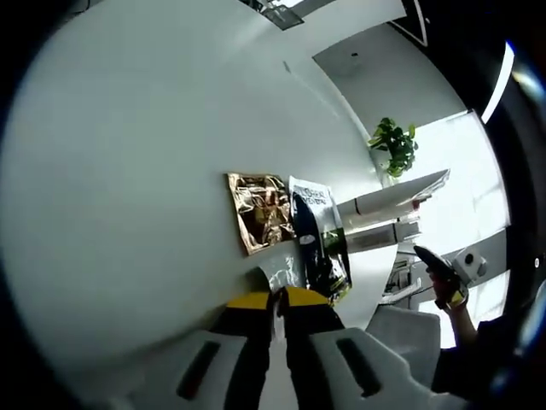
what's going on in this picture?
A gripper with yellow-banded fingers is over a pale table with a few packets on it, with a green plant and bright windows in the background.
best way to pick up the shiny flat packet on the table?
pinch it gently by an edge
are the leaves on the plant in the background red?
no, they're green
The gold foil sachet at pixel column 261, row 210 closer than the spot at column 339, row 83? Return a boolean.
True
